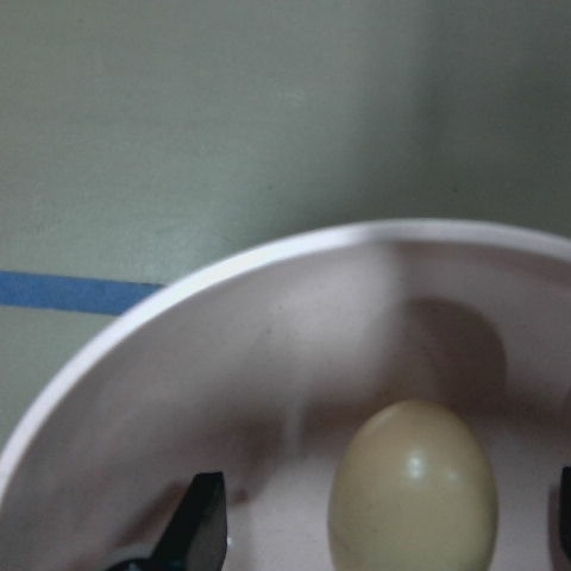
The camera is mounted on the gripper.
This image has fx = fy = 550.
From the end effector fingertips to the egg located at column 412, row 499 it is 1.3 inches.
